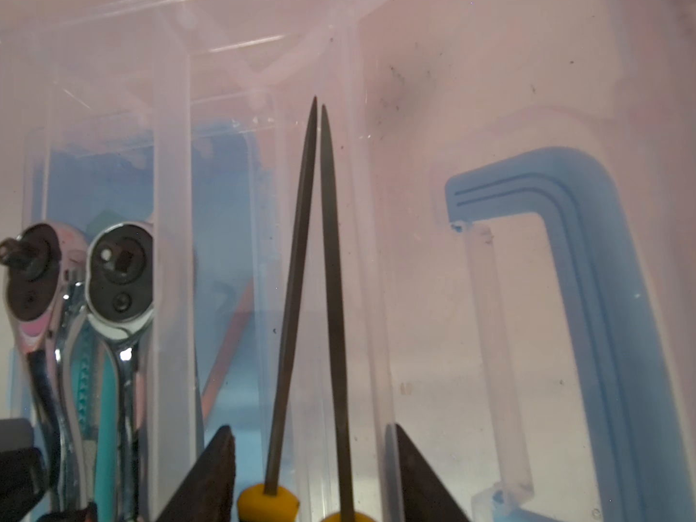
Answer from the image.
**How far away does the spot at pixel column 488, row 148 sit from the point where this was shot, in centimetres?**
The spot at pixel column 488, row 148 sits about 25.5 cm away.

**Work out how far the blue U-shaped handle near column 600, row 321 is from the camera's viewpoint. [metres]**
Approximately 0.237 m.

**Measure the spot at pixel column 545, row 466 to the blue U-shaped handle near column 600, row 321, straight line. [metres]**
approx 0.094 m

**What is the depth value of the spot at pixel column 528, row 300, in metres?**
Roughly 0.239 m from the viewpoint.

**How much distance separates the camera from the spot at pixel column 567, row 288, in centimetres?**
24.0 cm.

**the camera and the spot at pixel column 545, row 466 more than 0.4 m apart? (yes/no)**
No.

